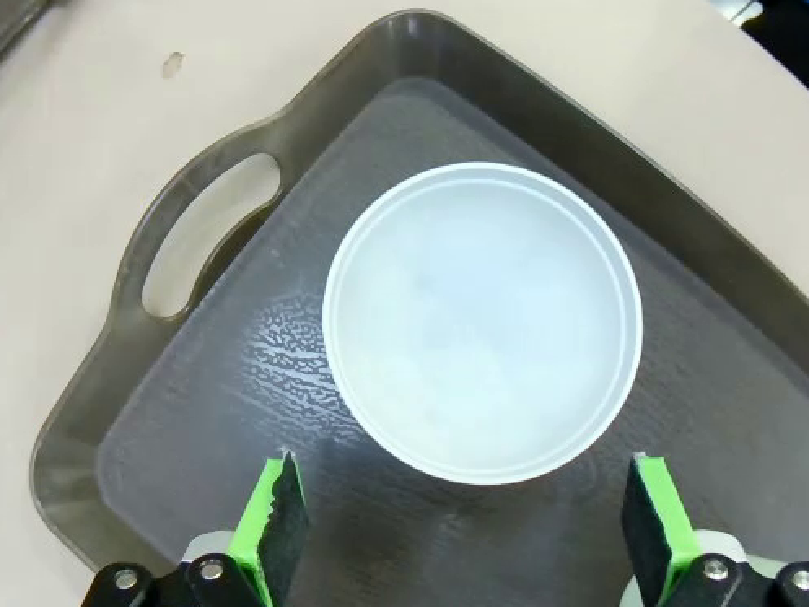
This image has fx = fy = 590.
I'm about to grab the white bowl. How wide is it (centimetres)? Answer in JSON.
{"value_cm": 11.3}

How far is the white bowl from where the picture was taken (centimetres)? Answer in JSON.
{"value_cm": 24.6}

